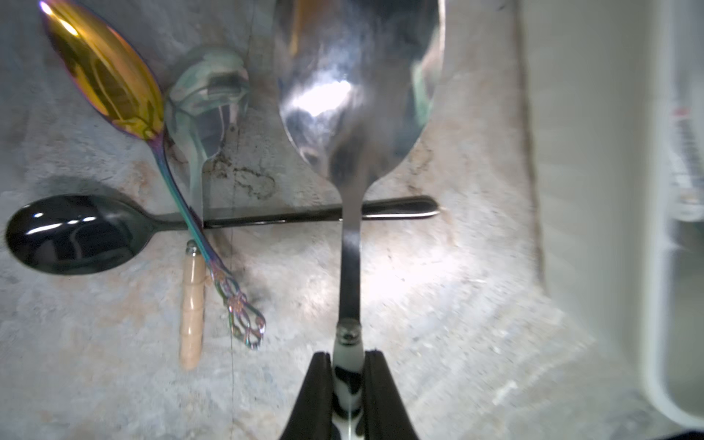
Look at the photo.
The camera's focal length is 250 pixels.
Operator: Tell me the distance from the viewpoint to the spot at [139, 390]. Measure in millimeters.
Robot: 165
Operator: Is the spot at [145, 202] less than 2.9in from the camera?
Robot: No
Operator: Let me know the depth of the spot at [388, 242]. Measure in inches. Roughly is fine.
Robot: 6
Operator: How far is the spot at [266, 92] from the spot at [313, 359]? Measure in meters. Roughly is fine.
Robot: 0.11
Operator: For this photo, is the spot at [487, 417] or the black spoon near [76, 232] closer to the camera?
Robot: black spoon near [76, 232]
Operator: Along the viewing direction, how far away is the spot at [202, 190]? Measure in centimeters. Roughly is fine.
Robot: 13
